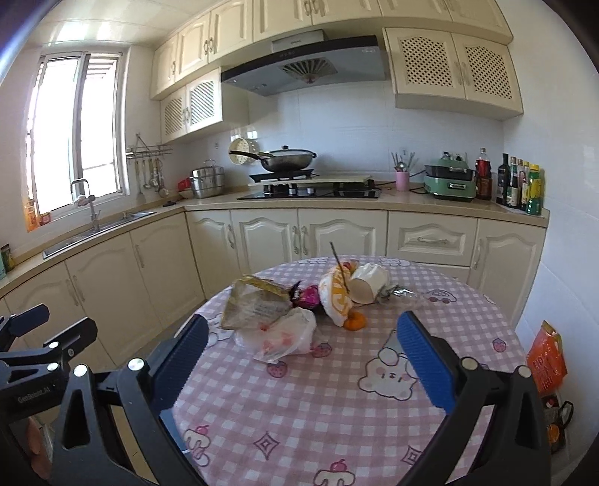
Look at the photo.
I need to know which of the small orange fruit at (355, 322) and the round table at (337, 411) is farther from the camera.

Probably the small orange fruit.

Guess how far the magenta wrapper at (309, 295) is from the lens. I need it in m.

It's 0.371m away.

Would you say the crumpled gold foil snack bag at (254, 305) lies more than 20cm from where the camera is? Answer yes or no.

yes

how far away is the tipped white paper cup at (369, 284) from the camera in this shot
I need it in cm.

Roughly 37.4cm.

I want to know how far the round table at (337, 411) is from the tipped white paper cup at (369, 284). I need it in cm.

Roughly 22.0cm in a straight line.

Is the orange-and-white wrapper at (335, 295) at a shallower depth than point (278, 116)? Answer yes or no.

yes

